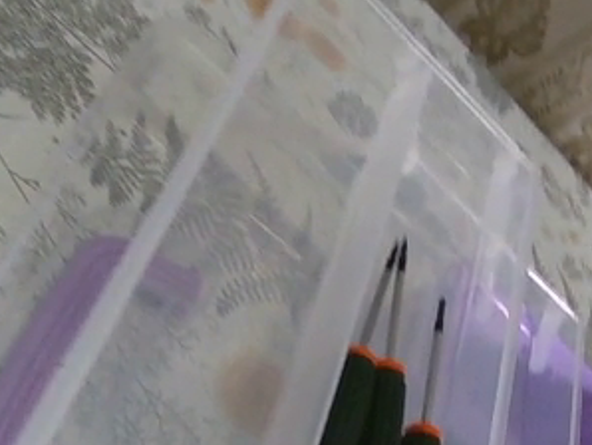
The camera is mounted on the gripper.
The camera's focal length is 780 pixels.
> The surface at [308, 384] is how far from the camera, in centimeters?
The camera is 19.8 cm from the surface at [308, 384].
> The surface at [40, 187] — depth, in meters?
Roughly 0.311 m.
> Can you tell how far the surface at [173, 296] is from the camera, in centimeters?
Estimated at 33.2 cm.
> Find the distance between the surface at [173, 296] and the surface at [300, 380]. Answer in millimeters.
approx 143 mm
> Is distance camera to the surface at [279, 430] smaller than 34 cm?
Yes.
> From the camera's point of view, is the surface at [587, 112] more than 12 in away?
Yes.
